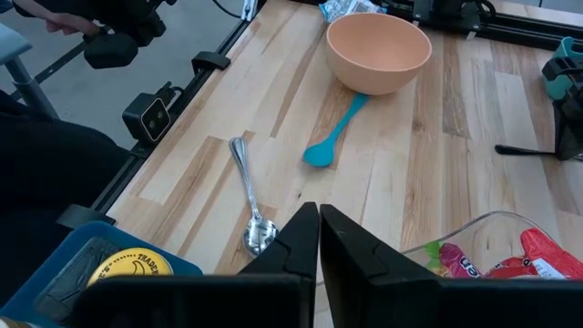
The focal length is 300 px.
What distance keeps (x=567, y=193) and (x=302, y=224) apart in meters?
0.447

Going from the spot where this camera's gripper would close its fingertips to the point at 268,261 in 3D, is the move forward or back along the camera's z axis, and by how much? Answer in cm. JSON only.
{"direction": "back", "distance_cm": 4.6}

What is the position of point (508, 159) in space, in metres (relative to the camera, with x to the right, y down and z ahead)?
(0.295, -0.007, 0.397)

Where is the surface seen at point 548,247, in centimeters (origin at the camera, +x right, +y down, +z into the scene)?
(17.8, 5.7, 20.2)

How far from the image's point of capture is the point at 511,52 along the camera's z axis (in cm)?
54.9

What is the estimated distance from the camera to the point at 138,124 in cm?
34.6

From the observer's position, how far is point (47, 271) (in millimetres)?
215

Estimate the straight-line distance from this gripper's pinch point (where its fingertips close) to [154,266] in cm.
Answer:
13.8

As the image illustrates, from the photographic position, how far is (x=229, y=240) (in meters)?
0.314

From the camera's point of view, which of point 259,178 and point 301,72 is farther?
point 301,72

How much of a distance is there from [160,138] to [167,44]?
1.885 meters

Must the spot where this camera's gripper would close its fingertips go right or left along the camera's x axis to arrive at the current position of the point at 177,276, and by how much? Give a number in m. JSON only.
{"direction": "left", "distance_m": 0.024}

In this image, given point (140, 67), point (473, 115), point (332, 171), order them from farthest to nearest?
1. point (140, 67)
2. point (473, 115)
3. point (332, 171)

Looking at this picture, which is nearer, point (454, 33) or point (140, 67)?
point (454, 33)

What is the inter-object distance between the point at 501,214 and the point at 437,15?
0.422 meters

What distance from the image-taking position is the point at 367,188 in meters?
0.361

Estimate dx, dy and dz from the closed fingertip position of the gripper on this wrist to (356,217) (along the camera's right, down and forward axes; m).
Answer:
(0.064, 0.041, 0.228)

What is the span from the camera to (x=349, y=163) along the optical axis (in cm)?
38.2

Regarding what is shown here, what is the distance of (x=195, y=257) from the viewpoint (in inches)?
11.92

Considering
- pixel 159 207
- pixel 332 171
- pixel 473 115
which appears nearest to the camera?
pixel 159 207

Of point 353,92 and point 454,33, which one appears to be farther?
point 454,33

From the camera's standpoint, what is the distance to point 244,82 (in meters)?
0.466

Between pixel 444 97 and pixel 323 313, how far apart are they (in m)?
0.379

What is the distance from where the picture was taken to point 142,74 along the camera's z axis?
1.785m

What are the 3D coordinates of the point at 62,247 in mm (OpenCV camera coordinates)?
(-180, 64, 229)

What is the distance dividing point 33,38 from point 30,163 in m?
2.225

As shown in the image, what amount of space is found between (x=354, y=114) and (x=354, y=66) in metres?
0.071
